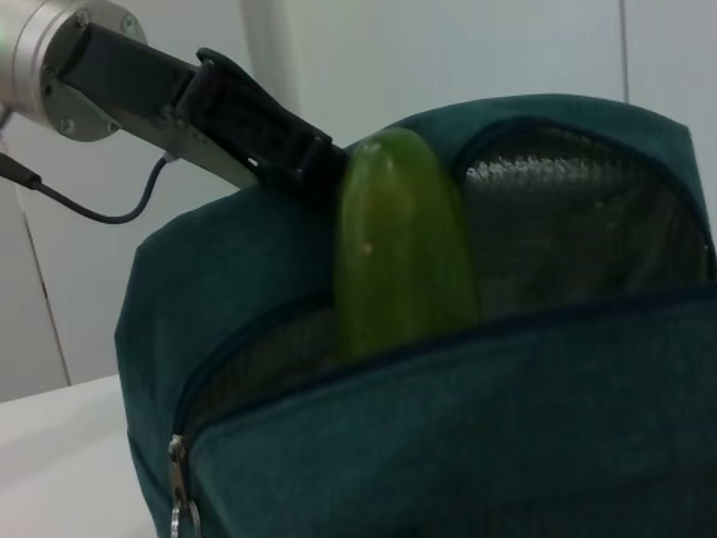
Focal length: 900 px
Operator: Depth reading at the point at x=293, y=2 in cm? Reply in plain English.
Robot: It's 116.2 centimetres away.
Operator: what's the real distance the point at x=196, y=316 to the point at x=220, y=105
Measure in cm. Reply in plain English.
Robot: About 7.6 centimetres apart.
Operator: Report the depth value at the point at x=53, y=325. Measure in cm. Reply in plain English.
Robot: 146.2 centimetres from the camera.
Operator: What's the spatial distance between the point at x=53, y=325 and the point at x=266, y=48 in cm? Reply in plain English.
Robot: 55.8 centimetres
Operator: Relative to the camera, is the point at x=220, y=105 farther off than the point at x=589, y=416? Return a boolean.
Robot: true
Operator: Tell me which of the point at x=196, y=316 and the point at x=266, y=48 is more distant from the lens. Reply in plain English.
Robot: The point at x=266, y=48, I'd say.
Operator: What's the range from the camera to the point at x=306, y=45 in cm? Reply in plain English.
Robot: Roughly 115.5 centimetres from the viewpoint.
